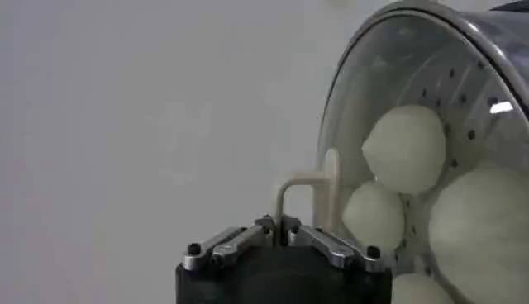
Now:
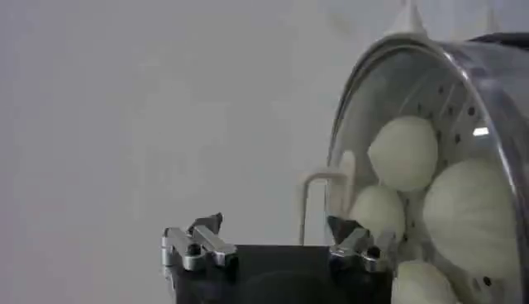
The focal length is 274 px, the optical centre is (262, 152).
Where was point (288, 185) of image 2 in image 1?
[277, 176]
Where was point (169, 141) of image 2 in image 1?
[145, 132]
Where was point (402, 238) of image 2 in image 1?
[401, 244]
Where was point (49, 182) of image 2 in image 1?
[14, 181]
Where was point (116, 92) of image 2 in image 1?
[82, 79]
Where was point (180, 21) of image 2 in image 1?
out of view
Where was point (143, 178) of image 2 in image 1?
[119, 173]
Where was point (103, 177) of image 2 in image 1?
[75, 173]
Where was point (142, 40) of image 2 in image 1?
[107, 18]
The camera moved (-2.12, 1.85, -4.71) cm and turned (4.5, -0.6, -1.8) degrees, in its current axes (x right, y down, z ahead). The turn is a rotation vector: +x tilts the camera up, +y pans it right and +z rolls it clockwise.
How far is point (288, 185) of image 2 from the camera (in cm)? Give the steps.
In image 1: (277, 176)
Lens distortion: small
With the camera's turn undone = (277, 176) rotated by (-4.5, 0.6, 1.8) degrees = (279, 198)
Parallax in y = 198 - 185 = 13 px
Pixels from centre = 198 - 152 = 46 px
Depth = (focal length × move down - pixels from centre × move ahead) / parallax = (274 × 1.85 - 46 × (-4.71)) / 13 = (506.9 - (-216.66)) / 13 = 723.56 / 13 = 55.7 cm
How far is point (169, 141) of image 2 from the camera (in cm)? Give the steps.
In image 1: (145, 132)
Lens distortion: small
With the camera's turn undone = (145, 132) rotated by (-4.5, 0.6, 1.8) degrees = (149, 150)
Parallax in x = 149 - 169 = -20 px
Pixels from centre = 149 - 262 = -113 px
Depth = (focal length × move right - pixels from centre × move ahead) / parallax = (274 × (-2.12) - (-113) × (-4.71)) / (-20) = (-580.88 - 532.23) / (-20) = -1113.11 / (-20) = 55.7 cm
